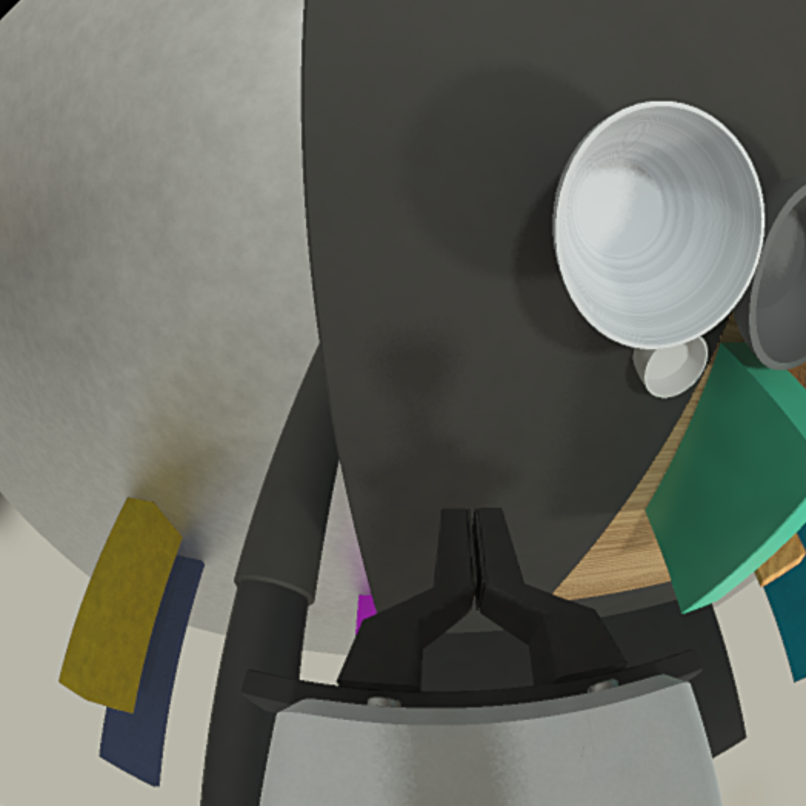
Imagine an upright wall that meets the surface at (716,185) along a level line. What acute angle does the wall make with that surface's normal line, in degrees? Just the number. 63
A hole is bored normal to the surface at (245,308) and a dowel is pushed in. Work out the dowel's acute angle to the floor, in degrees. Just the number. 90
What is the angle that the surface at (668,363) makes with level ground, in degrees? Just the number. 1
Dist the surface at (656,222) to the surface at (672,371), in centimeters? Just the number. 8.4
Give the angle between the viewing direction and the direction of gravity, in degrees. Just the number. 40
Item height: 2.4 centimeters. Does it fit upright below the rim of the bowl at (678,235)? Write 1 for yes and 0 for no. 1
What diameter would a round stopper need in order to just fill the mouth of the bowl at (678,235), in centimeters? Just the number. 8.1
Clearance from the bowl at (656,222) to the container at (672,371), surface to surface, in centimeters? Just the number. 2.6
